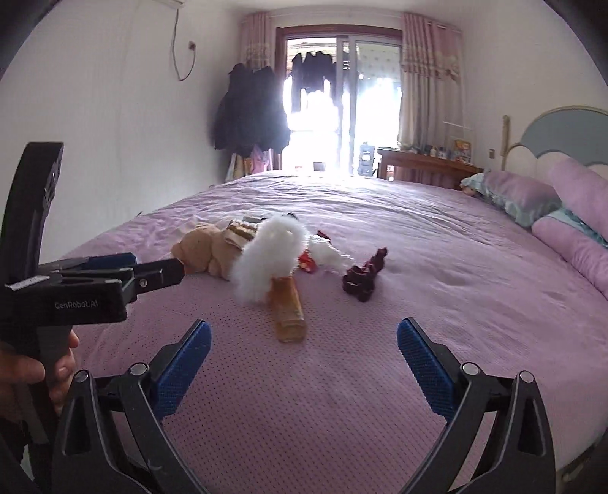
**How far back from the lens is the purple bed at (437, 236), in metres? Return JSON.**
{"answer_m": 0.523}

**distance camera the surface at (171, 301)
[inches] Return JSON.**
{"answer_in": 10.5}

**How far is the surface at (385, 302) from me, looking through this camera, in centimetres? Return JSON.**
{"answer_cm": 28.4}

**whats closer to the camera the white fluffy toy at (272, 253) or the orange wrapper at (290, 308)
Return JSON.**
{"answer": "orange wrapper"}

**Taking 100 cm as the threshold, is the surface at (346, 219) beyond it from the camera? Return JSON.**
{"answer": false}

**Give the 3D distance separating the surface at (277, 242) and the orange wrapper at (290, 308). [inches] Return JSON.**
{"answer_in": 3.2}

